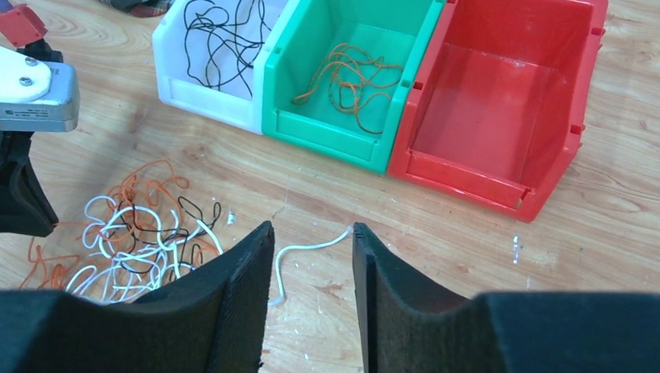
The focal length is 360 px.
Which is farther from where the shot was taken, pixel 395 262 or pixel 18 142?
pixel 18 142

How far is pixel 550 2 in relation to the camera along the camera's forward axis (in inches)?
11.53

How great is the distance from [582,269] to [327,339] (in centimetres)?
21.3

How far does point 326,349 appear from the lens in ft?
0.965

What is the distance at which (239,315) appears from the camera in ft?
0.295

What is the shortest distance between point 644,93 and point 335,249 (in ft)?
1.052

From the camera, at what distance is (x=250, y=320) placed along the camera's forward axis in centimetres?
10.2

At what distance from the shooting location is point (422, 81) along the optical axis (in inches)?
10.85

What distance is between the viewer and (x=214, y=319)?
0.230ft

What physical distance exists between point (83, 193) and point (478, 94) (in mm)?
415

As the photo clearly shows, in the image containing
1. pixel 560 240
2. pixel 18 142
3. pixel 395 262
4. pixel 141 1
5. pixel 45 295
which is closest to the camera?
pixel 45 295

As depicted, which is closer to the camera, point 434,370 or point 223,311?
point 434,370

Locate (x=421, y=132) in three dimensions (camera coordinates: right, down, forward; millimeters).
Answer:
(86, -51, 344)

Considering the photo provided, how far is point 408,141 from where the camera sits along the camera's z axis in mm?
287

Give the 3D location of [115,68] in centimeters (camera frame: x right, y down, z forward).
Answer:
(-25.7, -14.2, 43.1)

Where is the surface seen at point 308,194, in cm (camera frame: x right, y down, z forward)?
(-2.0, 0.8, 34.3)

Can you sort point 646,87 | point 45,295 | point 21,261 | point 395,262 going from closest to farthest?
point 45,295 → point 395,262 → point 646,87 → point 21,261

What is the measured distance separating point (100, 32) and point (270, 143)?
0.292 meters

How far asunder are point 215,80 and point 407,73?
22.2 centimetres

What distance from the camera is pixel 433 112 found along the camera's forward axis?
1.147ft

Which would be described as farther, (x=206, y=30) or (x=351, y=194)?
(x=206, y=30)

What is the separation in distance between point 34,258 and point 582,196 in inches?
20.42

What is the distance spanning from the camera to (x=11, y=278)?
0.354 metres
